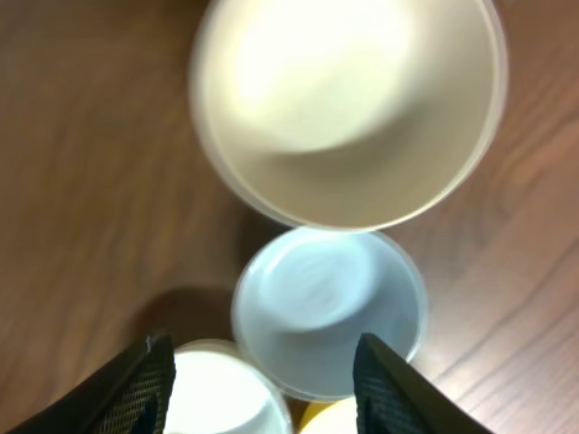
greater camera distance (the point at (x=142, y=330), the point at (x=441, y=140)): the point at (x=142, y=330)
closer one (the point at (x=391, y=372), the point at (x=288, y=197)): the point at (x=391, y=372)
distance between the point at (x=288, y=197) and the point at (x=448, y=67): 5 in
3D distance between the point at (x=441, y=140) and the point at (x=391, y=372): 8 in
Euclidean the point at (x=455, y=287)–the point at (x=142, y=330): 9 in
closer to camera (the point at (x=455, y=287) vs the point at (x=448, y=67)): the point at (x=448, y=67)
distance camera to the point at (x=21, y=224): 11 in
